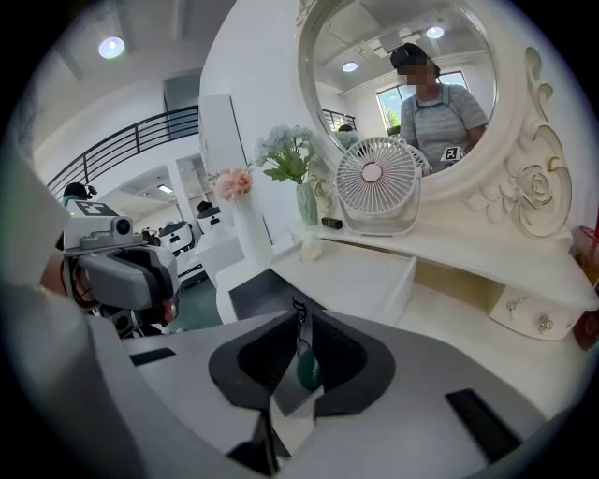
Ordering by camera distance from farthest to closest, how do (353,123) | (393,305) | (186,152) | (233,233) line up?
(353,123), (186,152), (233,233), (393,305)

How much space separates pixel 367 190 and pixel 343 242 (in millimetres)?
126

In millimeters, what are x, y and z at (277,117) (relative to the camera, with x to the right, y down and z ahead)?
(-106, -554, 511)

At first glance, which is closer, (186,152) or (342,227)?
(342,227)

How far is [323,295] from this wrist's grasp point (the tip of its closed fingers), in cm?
9.3

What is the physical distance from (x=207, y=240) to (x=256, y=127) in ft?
3.55

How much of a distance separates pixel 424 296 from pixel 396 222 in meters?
0.16

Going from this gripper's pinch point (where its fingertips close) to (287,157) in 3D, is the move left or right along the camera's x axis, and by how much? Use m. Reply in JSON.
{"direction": "left", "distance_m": 0.028}

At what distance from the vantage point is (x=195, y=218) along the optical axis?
8.563 feet

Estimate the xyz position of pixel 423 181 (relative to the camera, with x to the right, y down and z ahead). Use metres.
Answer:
(0.233, -0.112, 0.208)

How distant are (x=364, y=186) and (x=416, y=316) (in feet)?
0.78

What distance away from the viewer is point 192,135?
7.660ft

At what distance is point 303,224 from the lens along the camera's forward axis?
0.45 m

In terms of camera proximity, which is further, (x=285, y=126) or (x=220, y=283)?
(x=220, y=283)

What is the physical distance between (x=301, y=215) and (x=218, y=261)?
902 mm

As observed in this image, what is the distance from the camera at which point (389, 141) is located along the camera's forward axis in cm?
19.6

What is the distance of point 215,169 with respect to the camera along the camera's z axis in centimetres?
89.2

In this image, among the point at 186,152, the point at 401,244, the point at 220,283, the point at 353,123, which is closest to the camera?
the point at 401,244

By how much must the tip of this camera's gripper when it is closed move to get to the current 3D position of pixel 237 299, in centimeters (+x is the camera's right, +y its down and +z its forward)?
(-12.2, 6.6, 15.4)

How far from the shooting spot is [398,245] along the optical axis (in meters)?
0.21

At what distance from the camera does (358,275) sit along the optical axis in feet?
0.66

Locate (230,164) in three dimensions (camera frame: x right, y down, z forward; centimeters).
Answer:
(-53.8, -58.7, 93.9)

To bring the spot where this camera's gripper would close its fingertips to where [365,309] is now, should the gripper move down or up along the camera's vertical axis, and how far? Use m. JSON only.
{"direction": "down", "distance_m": 0.026}

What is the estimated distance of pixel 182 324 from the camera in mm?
1329

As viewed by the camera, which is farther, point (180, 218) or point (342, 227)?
point (180, 218)

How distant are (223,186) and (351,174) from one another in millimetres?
317

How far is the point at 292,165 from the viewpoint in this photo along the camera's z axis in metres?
0.35
